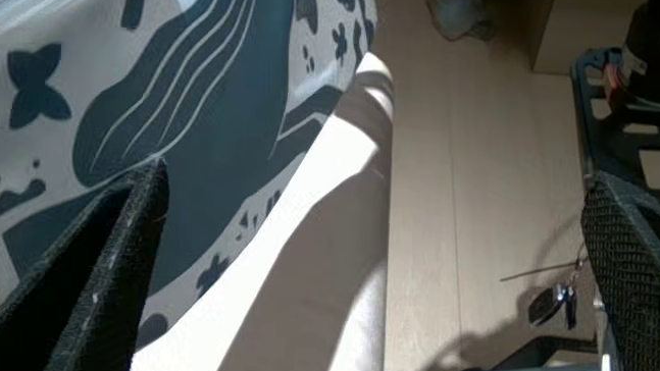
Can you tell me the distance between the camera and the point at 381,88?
1.466ft

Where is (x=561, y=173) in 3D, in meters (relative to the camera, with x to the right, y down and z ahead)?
(0.501, -0.025, 1.438)

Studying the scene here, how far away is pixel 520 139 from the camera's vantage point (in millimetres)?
1503

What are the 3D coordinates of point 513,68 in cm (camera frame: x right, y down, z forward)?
(45.8, -29.1, 166.7)

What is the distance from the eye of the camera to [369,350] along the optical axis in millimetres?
324

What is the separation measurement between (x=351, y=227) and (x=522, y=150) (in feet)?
3.915

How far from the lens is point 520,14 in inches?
69.56

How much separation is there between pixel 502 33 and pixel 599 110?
1.141 metres

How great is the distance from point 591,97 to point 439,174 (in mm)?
762

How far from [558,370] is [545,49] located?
94.2cm

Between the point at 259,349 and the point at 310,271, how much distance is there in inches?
2.02

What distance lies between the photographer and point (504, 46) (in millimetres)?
1728

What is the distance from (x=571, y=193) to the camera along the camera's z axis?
1398mm

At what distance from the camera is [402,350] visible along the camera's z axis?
114.4 centimetres

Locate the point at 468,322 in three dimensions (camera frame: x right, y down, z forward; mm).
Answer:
(249, 248, 1186)

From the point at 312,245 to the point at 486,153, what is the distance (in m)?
1.173

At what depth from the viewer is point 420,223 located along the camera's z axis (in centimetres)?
132.5

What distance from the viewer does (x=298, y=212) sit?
36.7 cm
